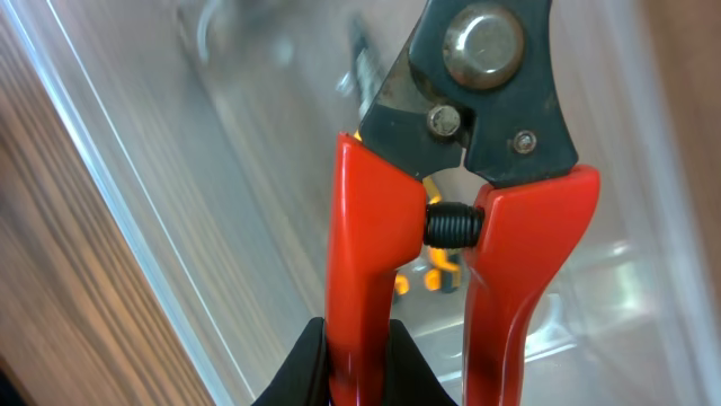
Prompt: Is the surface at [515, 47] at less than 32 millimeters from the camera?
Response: Nope

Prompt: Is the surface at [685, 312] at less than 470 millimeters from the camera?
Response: Yep

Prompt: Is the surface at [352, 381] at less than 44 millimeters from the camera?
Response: Nope

